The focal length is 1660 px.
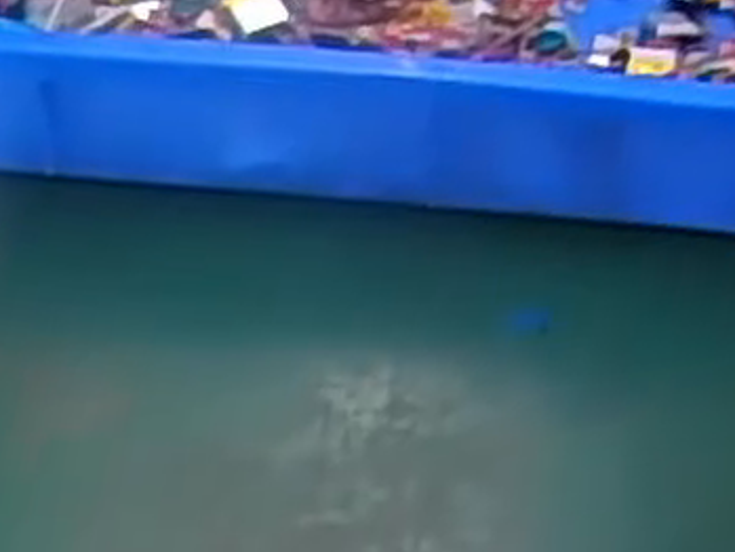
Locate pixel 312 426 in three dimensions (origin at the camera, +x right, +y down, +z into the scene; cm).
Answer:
(-1.6, 4.3, 47.8)

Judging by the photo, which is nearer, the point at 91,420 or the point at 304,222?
the point at 91,420

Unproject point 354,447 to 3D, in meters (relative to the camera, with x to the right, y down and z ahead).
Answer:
(-0.004, 0.048, 0.471)

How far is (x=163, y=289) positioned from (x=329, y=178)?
0.064m

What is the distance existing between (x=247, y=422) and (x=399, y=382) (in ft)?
0.151

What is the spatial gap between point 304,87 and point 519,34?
115 millimetres

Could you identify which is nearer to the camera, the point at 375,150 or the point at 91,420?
the point at 91,420

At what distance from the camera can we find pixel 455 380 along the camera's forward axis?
0.493 m

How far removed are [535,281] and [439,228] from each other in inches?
1.52

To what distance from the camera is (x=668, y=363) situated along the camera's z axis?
50.5 cm

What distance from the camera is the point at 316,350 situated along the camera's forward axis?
0.504m

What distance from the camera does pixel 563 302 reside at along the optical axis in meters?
0.517

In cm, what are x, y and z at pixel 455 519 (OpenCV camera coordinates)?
(2.4, 6.6, 45.6)

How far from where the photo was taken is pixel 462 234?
0.538 meters

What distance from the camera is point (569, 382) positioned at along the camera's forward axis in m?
0.499

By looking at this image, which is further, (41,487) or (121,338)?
(121,338)

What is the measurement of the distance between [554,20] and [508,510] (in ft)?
0.709

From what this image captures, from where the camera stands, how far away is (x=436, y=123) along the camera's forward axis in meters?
0.512

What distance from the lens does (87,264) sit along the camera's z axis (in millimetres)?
525

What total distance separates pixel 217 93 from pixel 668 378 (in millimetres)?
161

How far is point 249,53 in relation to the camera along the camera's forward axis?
19.48 inches
